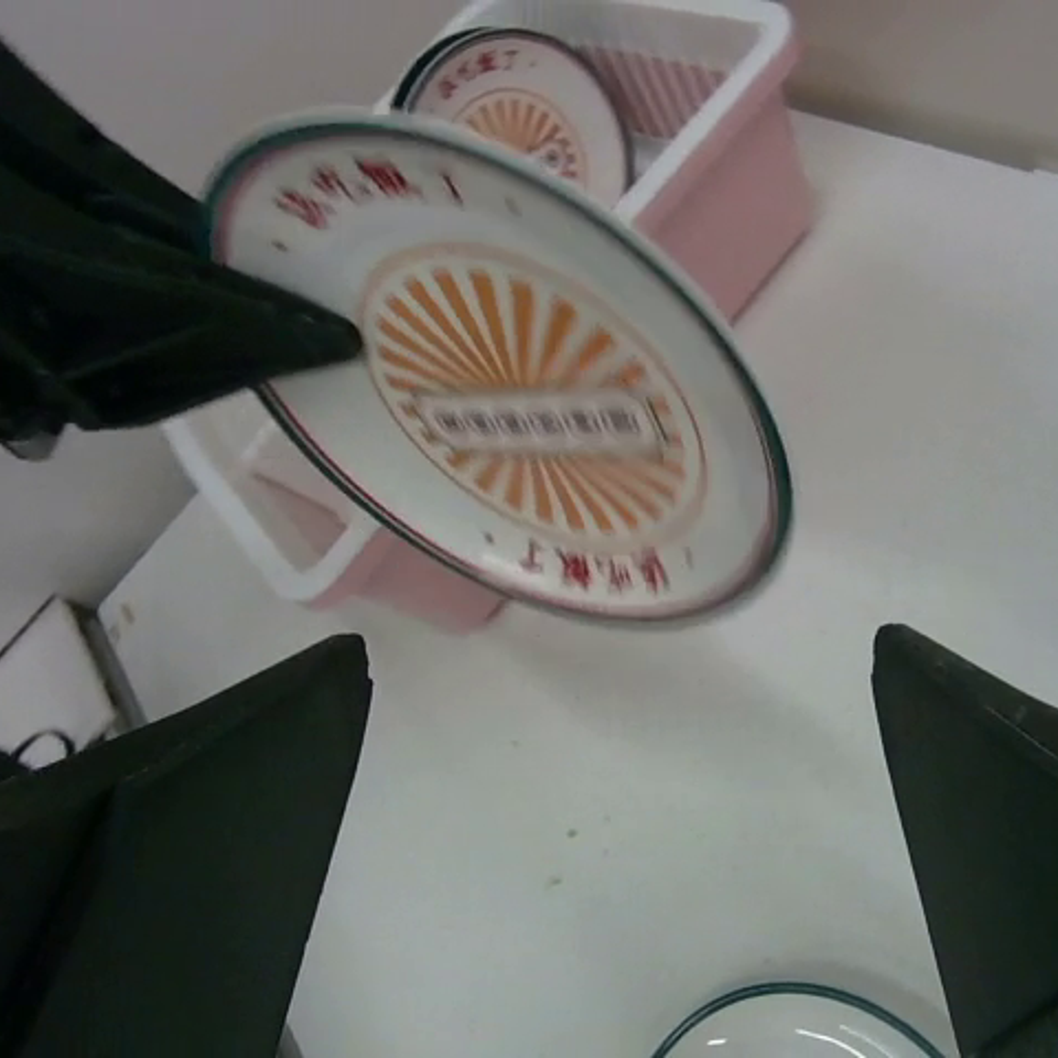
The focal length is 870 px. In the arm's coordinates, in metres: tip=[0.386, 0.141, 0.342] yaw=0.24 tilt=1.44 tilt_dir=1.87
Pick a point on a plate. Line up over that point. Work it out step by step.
Plate: pixel (549, 419)
Going straight down, the gripper lands at: (923, 905)
Gap right in the picture ≈ -0.047 m
Gap up in the picture ≈ 0.101 m
Picture right, in the arm's axes = (cos(yaw), sin(yaw)) = (cos(0.24), sin(0.24)) = (0.971, 0.238)
Picture up, in the arm's axes = (-sin(yaw), cos(yaw)) = (-0.238, 0.971)
Move = gap right * picture right + gap up * picture up = -0.047 * (0.971, 0.238) + 0.101 * (-0.238, 0.971) = (-0.070, 0.087) m
New position = tip + move = (0.386, 0.141) + (-0.070, 0.087) = (0.316, 0.228) m
Length of the move = sqrt((-0.070)^2 + 0.087^2) = 0.112 m
Lined up to begin with (within 0.02 m)? 0.112 >= 0.02, so no
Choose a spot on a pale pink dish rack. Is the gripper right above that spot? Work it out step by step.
Pale pink dish rack: pixel (721, 197)
Going straight down, the gripper lands at: (923, 905)
Gap right in the picture ≈ -0.034 m
Gap up in the picture ≈ 0.374 m
Picture right, in the arm's axes = (cos(yaw), sin(yaw)) = (cos(0.24), sin(0.24)) = (0.971, 0.238)
Picture up, in the arm's axes = (-sin(yaw), cos(yaw)) = (-0.238, 0.971)
Move = gap right * picture right + gap up * picture up = -0.034 * (0.971, 0.238) + 0.374 * (-0.238, 0.971) = (-0.122, 0.355) m
New position = tip + move = (0.386, 0.141) + (-0.122, 0.355) = (0.264, 0.496) m
Length of the move = sqrt((-0.122)^2 + 0.355^2) = 0.375 m
Lined up (within 0.02 m)? 0.375 >= 0.02, so no
